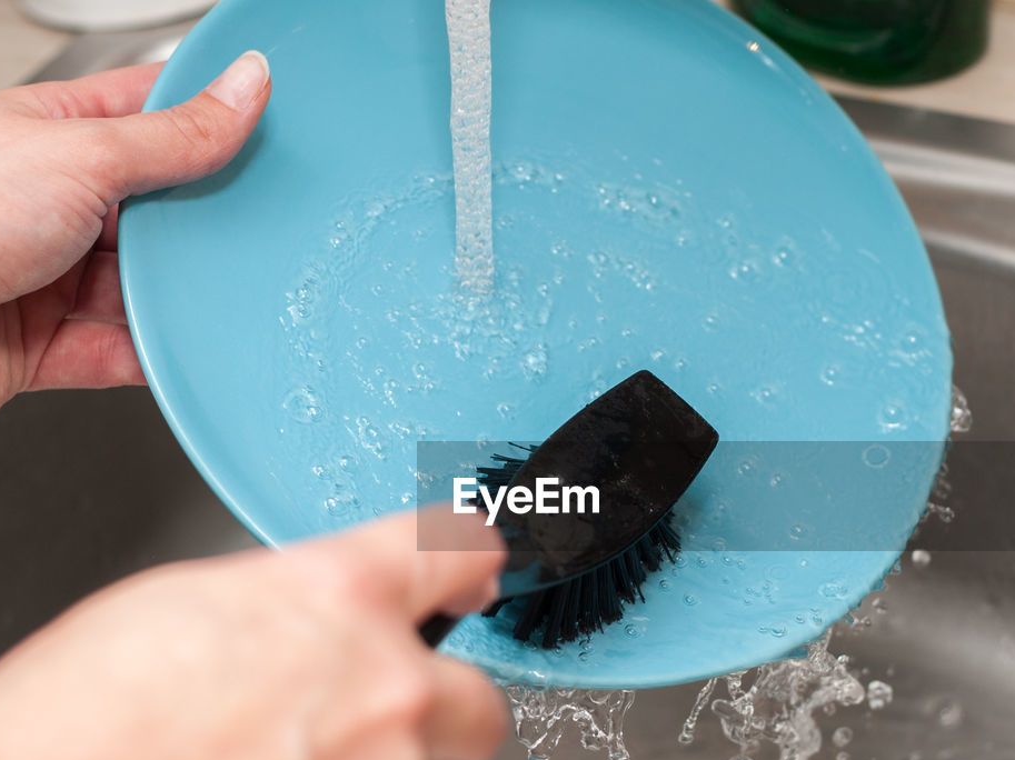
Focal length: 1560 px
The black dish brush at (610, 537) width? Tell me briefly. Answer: Roughly 0.054m.
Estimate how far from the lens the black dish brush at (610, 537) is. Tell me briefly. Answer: About 0.398m from the camera.
